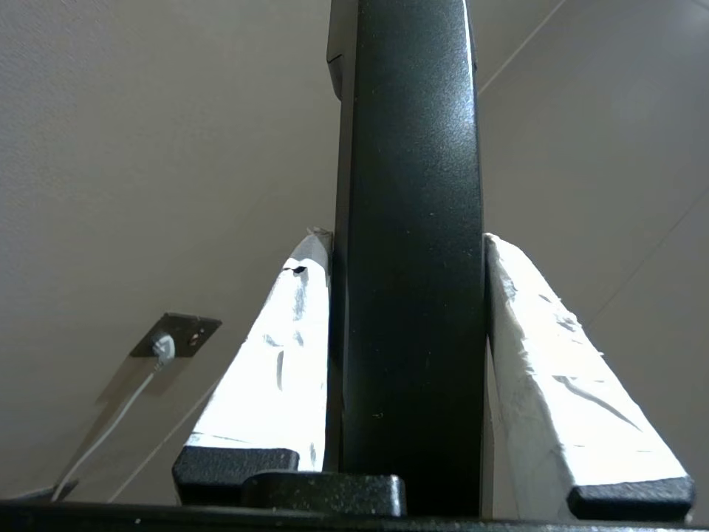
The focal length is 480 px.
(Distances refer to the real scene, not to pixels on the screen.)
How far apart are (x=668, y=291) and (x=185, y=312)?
866 millimetres

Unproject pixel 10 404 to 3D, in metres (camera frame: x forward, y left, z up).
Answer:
(0.570, 0.402, -0.162)

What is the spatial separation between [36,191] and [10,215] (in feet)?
0.096

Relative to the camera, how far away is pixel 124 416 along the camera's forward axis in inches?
32.51

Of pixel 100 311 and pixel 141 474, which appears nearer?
pixel 100 311

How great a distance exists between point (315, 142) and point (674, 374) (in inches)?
30.12

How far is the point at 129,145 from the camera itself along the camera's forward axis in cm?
47.4

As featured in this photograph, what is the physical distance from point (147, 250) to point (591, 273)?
2.593 feet

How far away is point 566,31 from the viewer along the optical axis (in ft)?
3.303

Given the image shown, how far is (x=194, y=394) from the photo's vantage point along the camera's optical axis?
3.361ft

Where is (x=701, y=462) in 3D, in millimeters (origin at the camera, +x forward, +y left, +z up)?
(845, -621, -351)

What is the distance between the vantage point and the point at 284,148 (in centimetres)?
68.5

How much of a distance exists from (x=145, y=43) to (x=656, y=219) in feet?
2.995

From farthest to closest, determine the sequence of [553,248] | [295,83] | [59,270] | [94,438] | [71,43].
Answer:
[553,248] > [94,438] > [295,83] > [59,270] > [71,43]

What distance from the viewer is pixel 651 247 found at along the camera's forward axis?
913mm

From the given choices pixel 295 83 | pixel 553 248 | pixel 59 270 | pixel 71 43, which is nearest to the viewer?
pixel 71 43

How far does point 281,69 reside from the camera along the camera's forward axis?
0.572 meters

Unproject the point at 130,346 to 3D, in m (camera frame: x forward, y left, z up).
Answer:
(0.706, 0.323, -0.116)

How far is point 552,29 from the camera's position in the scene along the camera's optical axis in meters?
1.015

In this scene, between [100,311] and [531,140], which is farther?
[531,140]

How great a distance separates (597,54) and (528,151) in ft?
0.791

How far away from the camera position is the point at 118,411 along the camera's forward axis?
0.797 meters

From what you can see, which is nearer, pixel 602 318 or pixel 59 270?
pixel 59 270
